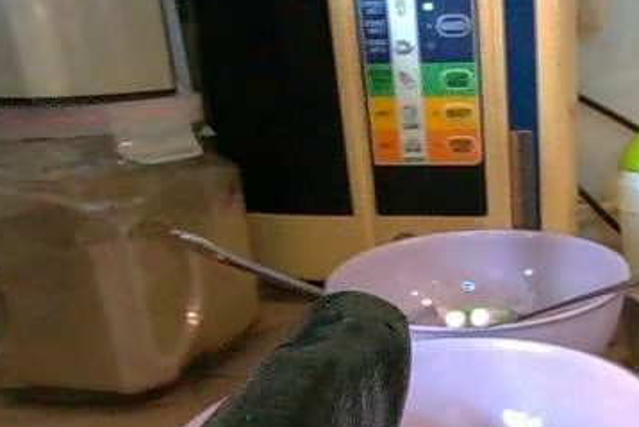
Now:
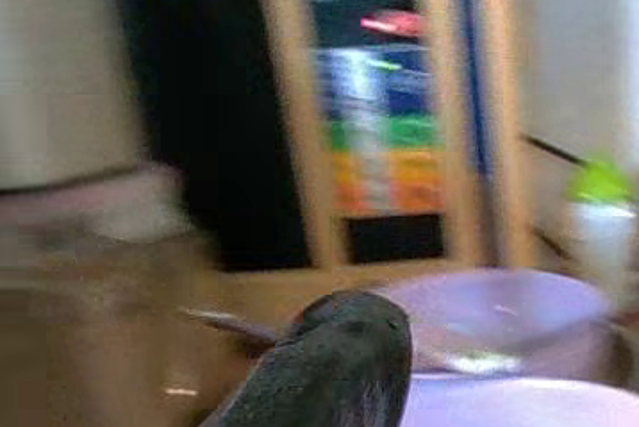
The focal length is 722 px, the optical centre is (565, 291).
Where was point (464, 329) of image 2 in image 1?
[482, 289]
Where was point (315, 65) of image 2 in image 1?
[360, 4]
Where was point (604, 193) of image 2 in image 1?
out of view
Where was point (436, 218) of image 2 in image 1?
[474, 174]
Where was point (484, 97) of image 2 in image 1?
[532, 48]
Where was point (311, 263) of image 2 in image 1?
[344, 210]
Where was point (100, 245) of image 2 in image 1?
[120, 167]
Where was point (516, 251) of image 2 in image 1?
[556, 215]
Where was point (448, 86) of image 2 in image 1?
[497, 36]
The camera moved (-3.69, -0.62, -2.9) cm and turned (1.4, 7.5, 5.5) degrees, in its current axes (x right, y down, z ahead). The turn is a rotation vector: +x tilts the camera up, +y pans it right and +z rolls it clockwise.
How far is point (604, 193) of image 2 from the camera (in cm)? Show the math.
In image 1: out of view, so can't triangulate
Depth ≈ 52.6 cm
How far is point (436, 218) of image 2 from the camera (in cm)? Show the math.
In image 1: (474, 174)
Lens distortion: small
With the camera's turn undone = (474, 174) rotated by (-1.4, -7.5, -5.5) degrees = (366, 203)
Disparity in x = 366 − 436 = -70 px
Pixels from centre = 366 − 565 = -199 px
Depth = (focal length × move right − pixels from centre × move ahead) / disparity = (722 × (-3.69) − (-199) × (-2.9)) / (-70) = (-2664.18 − 577.1) / (-70) = -3241.28 / (-70) = 46.3 cm
